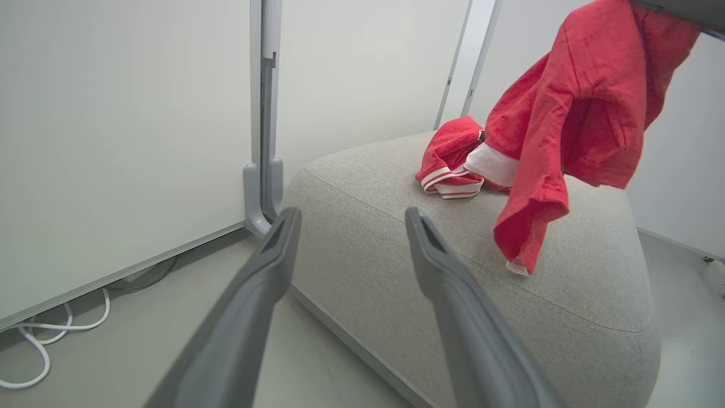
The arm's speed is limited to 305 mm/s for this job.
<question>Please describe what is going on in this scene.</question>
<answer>A red garment with white trim is partly lifted above a rounded grey padded seat, with some of it still resting on top. Pale panels stand around the seat, and white cables lie on the floor to the left. Two dark gripper fingers reach in from the bottom of the view.</answer>
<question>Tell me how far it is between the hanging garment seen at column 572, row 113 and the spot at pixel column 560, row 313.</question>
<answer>190 mm</answer>
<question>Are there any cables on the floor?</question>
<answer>Yes, there are white cables on the floor at the left.</answer>
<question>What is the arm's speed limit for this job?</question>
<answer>The arm's speed limit is 305 mm/s.</answer>
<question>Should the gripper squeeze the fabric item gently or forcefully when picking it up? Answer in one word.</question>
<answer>Gently</answer>
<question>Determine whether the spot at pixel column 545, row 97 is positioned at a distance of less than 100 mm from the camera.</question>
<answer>No</answer>
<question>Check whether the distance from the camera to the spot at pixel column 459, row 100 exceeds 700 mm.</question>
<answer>Yes</answer>
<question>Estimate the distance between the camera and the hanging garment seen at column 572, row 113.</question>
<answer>226 mm</answer>
